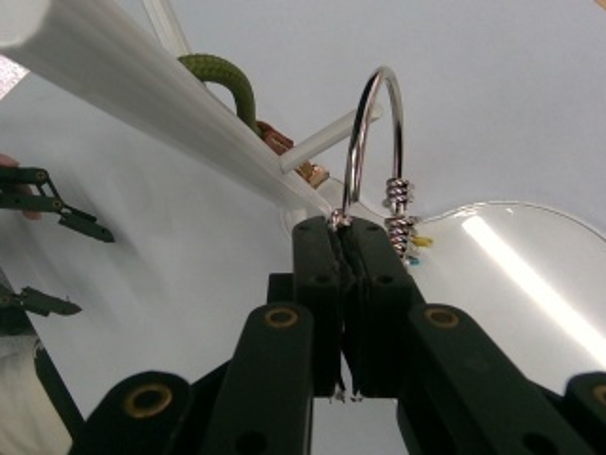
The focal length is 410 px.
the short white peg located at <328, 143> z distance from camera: 15.6 cm
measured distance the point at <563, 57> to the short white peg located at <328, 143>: 22.3 cm
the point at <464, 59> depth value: 29.5 cm
